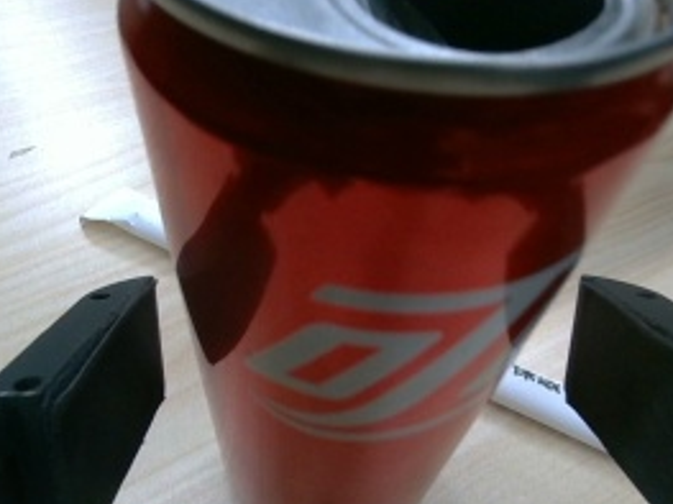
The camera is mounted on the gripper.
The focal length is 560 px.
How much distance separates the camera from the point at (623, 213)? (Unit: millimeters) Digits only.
248
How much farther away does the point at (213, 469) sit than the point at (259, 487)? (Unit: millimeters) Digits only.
46
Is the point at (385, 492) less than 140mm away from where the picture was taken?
Yep.
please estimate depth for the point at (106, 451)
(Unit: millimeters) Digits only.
74
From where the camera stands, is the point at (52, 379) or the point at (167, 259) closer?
point at (52, 379)
